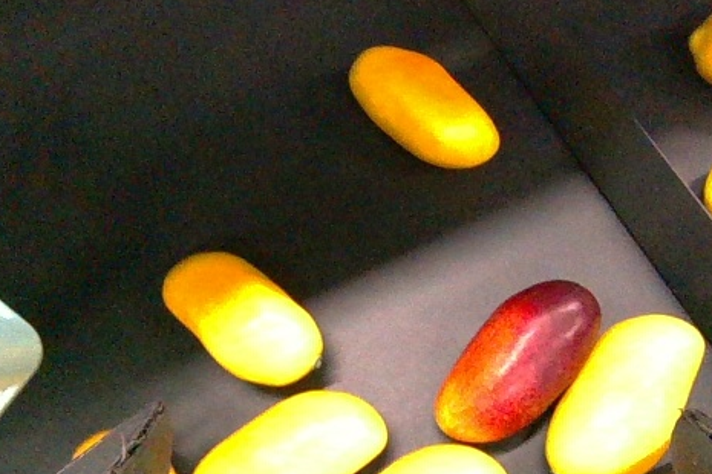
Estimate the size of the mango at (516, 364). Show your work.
Actual span ≈ 12.2 cm
Endpoints: (452, 437), (585, 287)
Span in pixels = √((585 − 452)² + (437 − 287)²) = 200 px
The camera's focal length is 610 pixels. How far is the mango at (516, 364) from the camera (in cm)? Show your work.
Depth = focal length × actual span ÷ span in pixels = 610 × 12.2 ÷ 200 = 37.2 cm
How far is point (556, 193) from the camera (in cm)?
45.5
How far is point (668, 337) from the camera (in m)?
0.358
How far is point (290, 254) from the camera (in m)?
0.455
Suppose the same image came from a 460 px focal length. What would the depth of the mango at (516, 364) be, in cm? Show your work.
Depth = focal length × actual span ÷ span in pixels = 460 × 12.2 ÷ 200 = 28.1 cm
